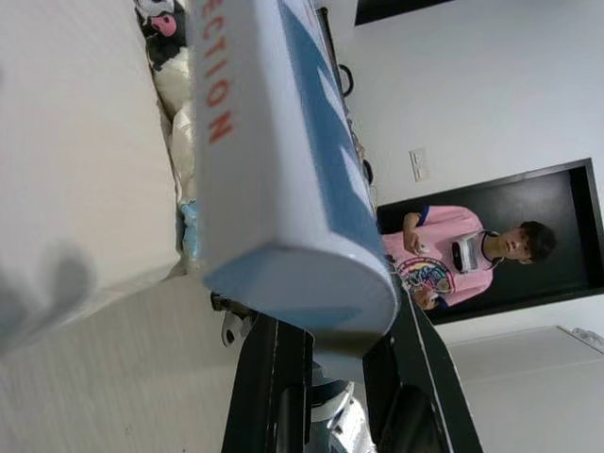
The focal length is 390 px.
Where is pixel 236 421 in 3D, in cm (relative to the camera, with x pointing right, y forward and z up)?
(-1.1, 6.3, -3.1)

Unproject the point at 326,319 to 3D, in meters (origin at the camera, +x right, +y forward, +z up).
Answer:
(0.003, 0.067, -0.016)

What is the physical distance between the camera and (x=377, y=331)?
0.074m

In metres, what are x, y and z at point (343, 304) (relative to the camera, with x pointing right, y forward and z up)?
(0.006, 0.062, -0.012)

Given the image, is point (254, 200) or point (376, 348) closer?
point (254, 200)

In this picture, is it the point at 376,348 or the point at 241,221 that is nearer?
the point at 241,221

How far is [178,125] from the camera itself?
593 millimetres

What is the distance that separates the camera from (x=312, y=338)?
2.94 inches

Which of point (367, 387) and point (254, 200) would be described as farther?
point (367, 387)

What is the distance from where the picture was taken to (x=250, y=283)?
0.055 m

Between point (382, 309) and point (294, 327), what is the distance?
0.060 ft

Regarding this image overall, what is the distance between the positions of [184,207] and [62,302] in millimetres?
347

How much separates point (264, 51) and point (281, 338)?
0.164 feet

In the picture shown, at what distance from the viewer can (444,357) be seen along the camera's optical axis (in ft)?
0.231

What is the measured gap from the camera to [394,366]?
6.8 centimetres

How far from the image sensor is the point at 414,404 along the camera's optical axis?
66mm

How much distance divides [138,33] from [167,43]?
0.051 metres

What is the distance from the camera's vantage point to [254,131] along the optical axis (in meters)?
0.055

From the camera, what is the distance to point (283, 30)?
67 millimetres

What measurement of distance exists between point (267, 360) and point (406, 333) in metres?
0.026
